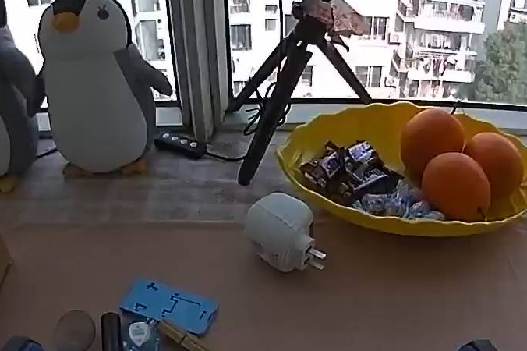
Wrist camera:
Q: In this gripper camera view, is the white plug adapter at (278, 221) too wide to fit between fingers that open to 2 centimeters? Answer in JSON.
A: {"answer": true}
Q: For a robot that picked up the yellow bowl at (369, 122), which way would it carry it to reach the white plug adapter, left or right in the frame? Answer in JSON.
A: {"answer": "left"}
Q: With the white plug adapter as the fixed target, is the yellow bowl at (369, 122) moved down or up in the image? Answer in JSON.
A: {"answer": "down"}
